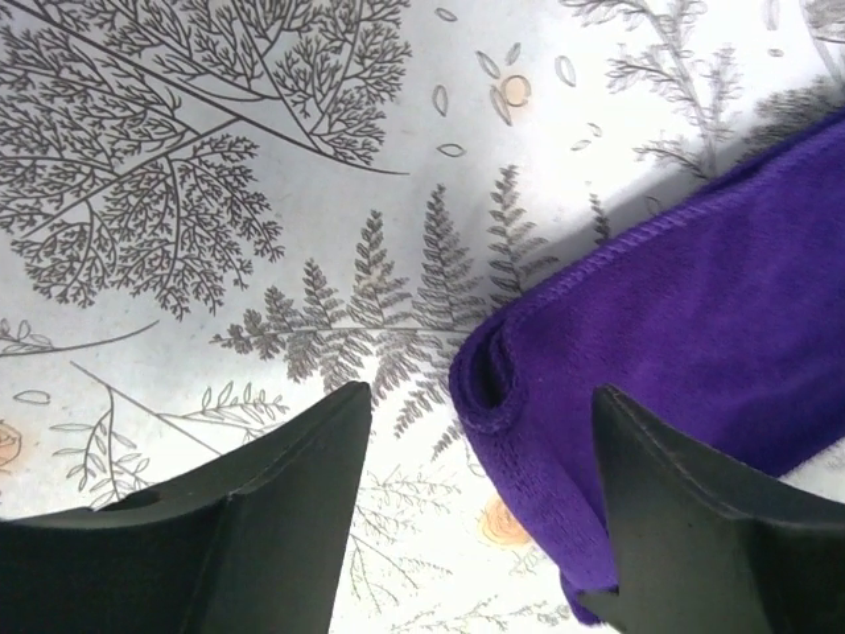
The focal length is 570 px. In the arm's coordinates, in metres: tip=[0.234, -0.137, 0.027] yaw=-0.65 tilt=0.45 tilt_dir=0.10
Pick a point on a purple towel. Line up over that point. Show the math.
Purple towel: at (777, 309)
Where the gripper would land: (462, 363)
Gap right in the image ~ 0.114 m
Gap up in the image ~ -0.005 m, ignoring height (the point only appears above the landing spot because of the viewpoint)
Image right, in the arm's axes = (cos(yaw), sin(yaw)) = (cos(-0.65), sin(-0.65)) = (0.796, -0.605)
Image up, in the arm's axes = (-sin(yaw), cos(yaw)) = (0.605, 0.796)
Move = gap right * image right + gap up * image up = 0.114 * (0.796, -0.605) + (-0.005) * (0.605, 0.796) = (0.088, -0.073) m
Goal = tip + move = (0.234, -0.137) + (0.088, -0.073) = (0.322, -0.210) m
Distance to move = sqrt(0.088**2 + (-0.073)**2) = 0.114 m
Already lined up (within 0.02 m)? 0.114 >= 0.02, so no
